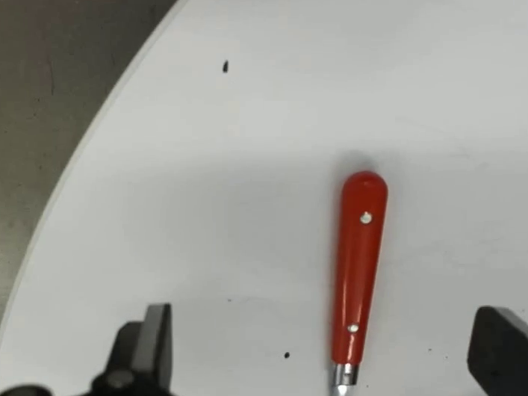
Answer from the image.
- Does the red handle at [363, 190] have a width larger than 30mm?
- no
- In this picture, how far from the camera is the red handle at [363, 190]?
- It's roughly 209mm from the lens.
